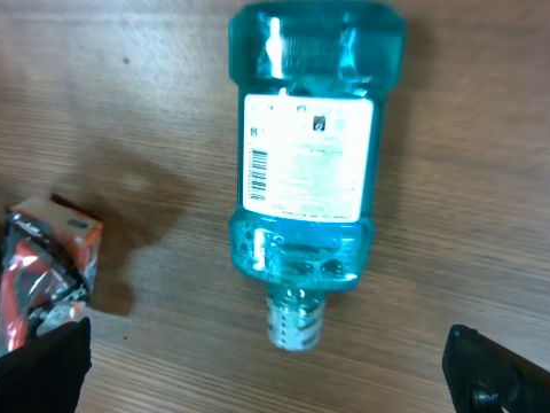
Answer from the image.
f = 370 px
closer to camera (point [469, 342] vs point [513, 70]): Point [469, 342].
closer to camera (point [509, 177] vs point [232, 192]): Point [509, 177].
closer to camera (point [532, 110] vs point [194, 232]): Point [532, 110].
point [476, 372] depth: 8.2 centimeters.
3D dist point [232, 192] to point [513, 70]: 15.5 centimeters.
